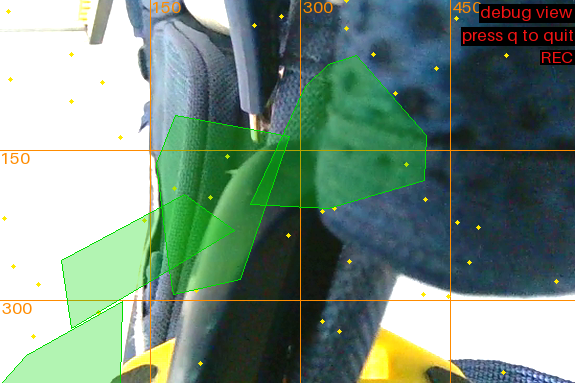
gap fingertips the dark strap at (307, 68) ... 5.7 centimeters.
